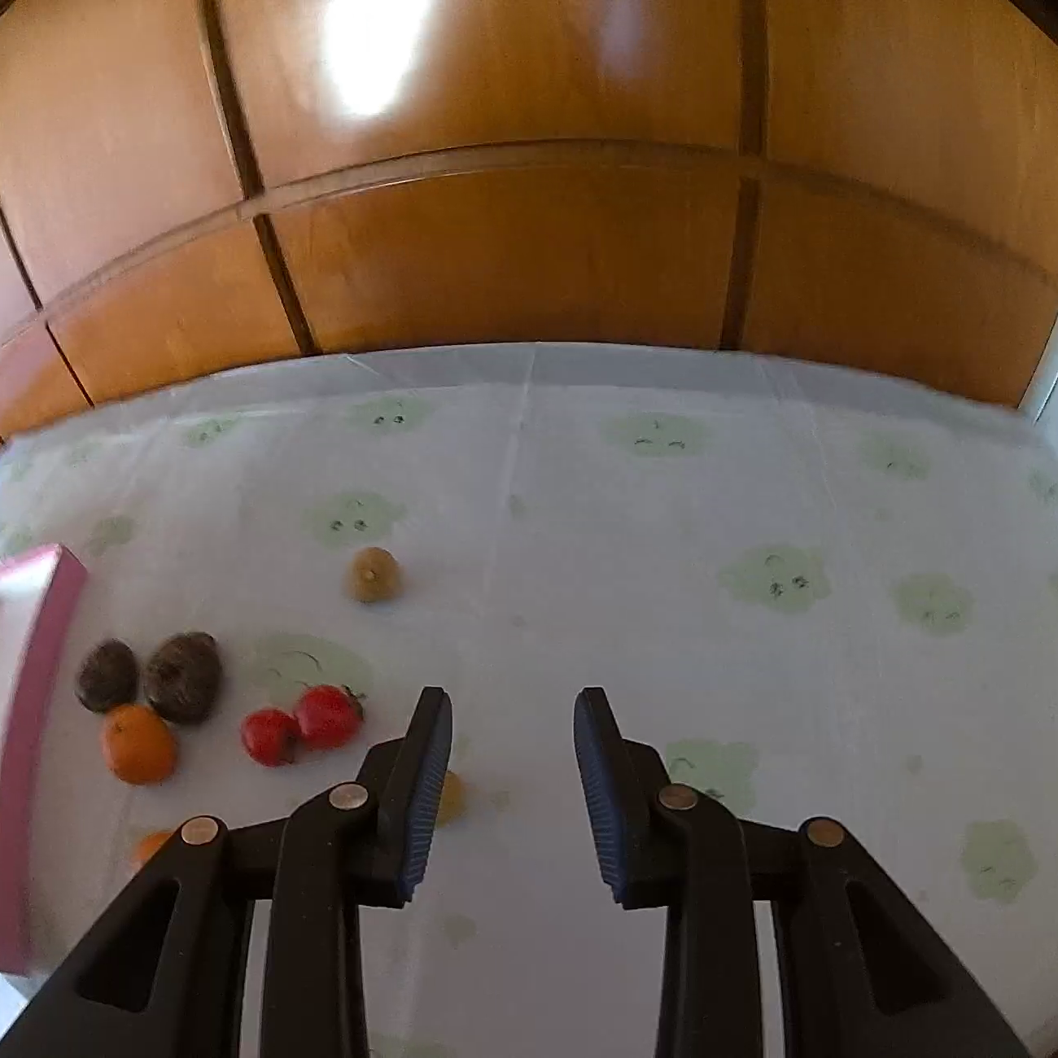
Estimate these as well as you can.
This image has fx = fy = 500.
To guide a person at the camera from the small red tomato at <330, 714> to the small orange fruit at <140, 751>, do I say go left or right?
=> left
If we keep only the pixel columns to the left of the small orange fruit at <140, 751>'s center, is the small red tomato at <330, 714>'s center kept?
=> no
